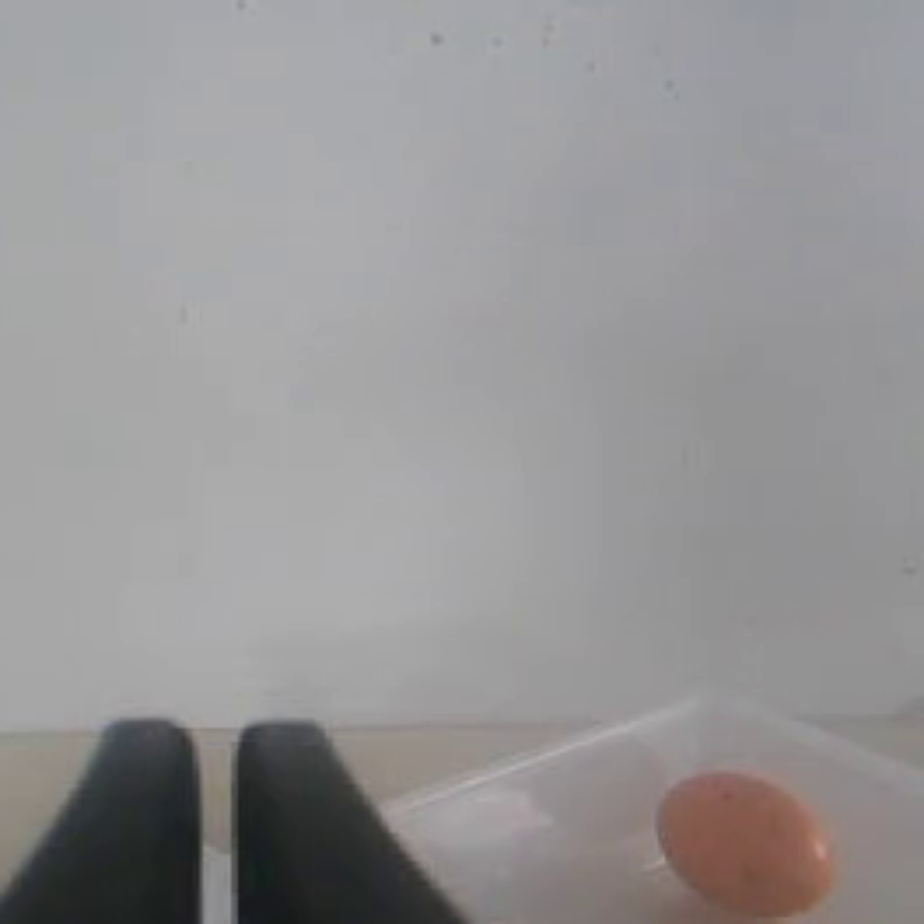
Question: How wide must the gripper open to fit around the brown egg?
A. 5 centimeters
B. 2 centimeters
Answer: A. 5 centimeters

